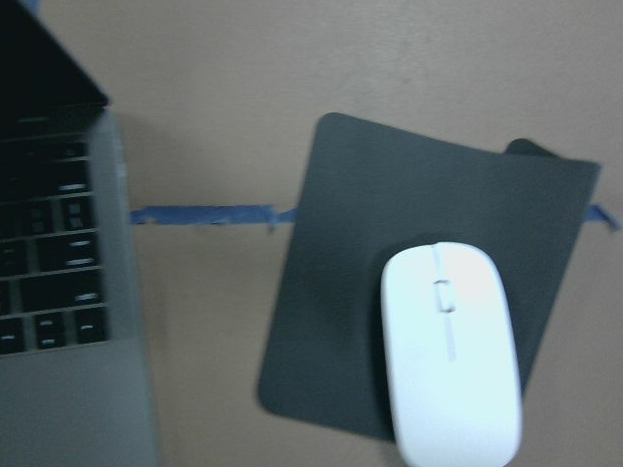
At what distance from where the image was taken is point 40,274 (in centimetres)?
22.9

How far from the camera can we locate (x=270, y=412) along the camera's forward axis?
0.772 feet

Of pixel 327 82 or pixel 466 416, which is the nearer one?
pixel 466 416

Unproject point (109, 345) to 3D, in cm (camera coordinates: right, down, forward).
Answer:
(-9.9, 5.5, 22.8)

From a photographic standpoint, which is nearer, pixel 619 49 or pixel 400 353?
pixel 400 353

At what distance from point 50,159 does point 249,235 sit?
10.7 centimetres

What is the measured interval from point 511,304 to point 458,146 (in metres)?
0.091

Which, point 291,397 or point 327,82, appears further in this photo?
point 327,82

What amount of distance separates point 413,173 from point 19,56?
7.54 inches

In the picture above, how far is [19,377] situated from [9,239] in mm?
68

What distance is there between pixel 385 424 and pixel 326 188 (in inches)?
5.01

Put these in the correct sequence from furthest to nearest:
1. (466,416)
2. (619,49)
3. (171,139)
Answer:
(619,49), (171,139), (466,416)

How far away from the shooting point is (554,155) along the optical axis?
0.859 ft

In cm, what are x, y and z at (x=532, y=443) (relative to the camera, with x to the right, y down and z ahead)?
(11.7, 11.1, 24.2)

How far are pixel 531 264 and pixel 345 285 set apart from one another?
10.2cm

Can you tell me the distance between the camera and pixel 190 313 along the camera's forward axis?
9.40 inches

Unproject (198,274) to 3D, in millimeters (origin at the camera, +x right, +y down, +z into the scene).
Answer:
(-59, 21, 241)

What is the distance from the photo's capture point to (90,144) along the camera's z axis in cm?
23.7

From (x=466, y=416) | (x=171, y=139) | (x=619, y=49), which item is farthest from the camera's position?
(x=619, y=49)

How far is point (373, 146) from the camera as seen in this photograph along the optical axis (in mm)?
255

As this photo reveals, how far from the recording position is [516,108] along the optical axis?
0.264m

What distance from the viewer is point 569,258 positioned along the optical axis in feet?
0.830

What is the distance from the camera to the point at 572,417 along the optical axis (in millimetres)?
245
